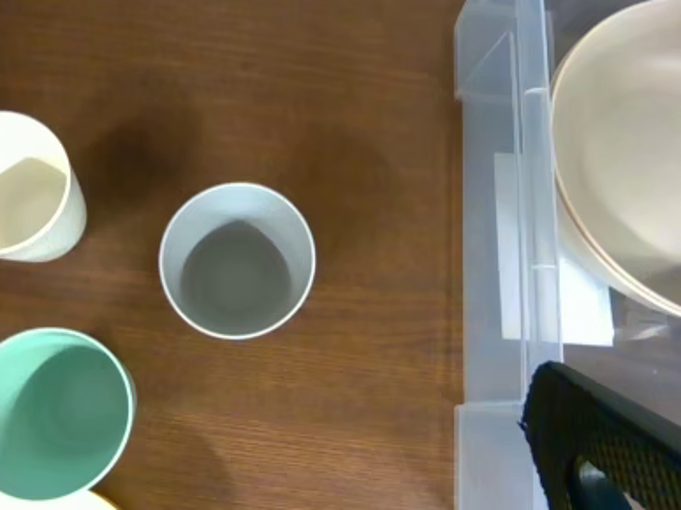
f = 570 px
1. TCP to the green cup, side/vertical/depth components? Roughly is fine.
12 cm left, then 18 cm down, then 18 cm forward
